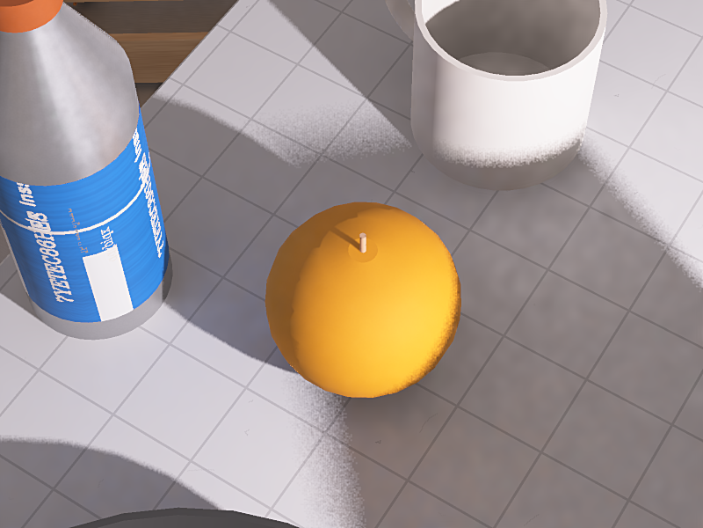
Q1. Is distance camera to the spot at pixel (161, 173) smaller than 400 millimetres? Yes or no?
A1. No

Q2. Based on this photo, what's the distance between the spot at pixel (434, 57) and the spot at pixel (76, 153)?
A2. Roughly 173 millimetres in a straight line.

Q3. Report the depth value at the spot at pixel (80, 334).
A3. It's roughly 644 millimetres from the lens.

Q4. Is the spot at pixel (165, 201) nearer to the camera than the spot at pixel (136, 151), or the other way round?
A4. Pretty sure it's the spot at pixel (136, 151).

Q5. Is the spot at pixel (279, 359) or the spot at pixel (76, 153) the nearer one?
A5. That's the spot at pixel (76, 153).

